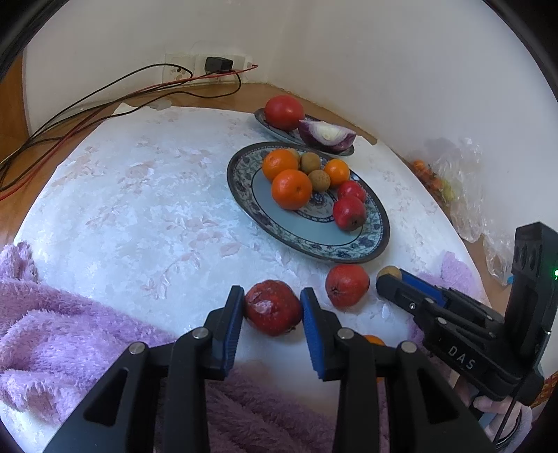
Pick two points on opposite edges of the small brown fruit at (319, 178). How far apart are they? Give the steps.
Physical size ≈ 2.4 cm
Endpoints: (316, 169), (324, 191)
Apparent size = √((324 − 316)² + (191 − 169)²) = 23 px
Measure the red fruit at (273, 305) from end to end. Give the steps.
Physical size ≈ 2.7 cm
Endpoints: (254, 325), (291, 289)
Apparent size = √((291 − 254)² + (325 − 289)²) = 52 px
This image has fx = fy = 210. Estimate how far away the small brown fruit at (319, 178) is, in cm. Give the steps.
Depth = focal length × physical size ÷ apparent size = 210 × 2.4 ÷ 23 = 21.9 cm
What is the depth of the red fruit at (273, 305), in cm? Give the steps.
Depth = focal length × physical size ÷ apparent size = 210 × 2.7 ÷ 52 = 10.9 cm
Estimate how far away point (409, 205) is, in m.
0.293
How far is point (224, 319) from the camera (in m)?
0.087
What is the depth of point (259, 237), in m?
0.169
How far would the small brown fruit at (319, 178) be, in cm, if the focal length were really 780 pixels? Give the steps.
Depth = focal length × physical size ÷ apparent size = 780 × 2.4 ÷ 23 = 81.4 cm
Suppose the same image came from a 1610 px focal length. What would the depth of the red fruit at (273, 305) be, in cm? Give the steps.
Depth = focal length × physical size ÷ apparent size = 1610 × 2.7 ÷ 52 = 83.6 cm
